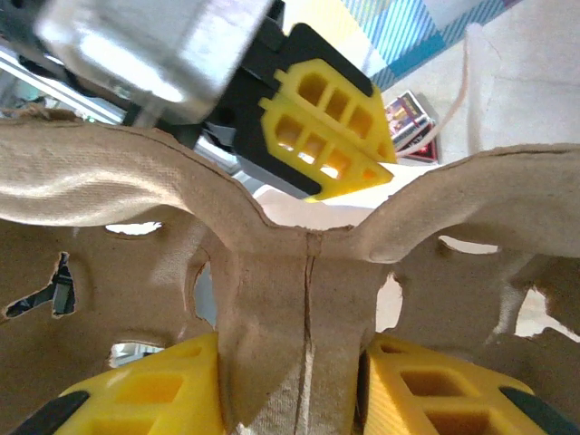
Pixel 241,126 closer than 70 mm to the lens? Reply YES or NO.
Answer: NO
Pixel 159,49 closer than 43 mm to the lens? Reply YES or NO.
Answer: NO
Pixel 56,164 closer than 29 mm to the lens? Reply YES or NO.
Answer: NO
Pixel 304,128 closer than 200 mm to the lens? Reply YES or NO.
Answer: YES
Pixel 331,307 closer than 30 mm to the lens? Reply YES or NO.
Answer: NO
Pixel 208,349 closer than 37 mm to the lens? Reply YES or NO.
Answer: NO
Length of the straight line joining pixel 331,307 and pixel 159,49?
Answer: 58 mm
is pixel 275,86 further away than 50 mm from cam
Reply YES or NO.
Answer: YES
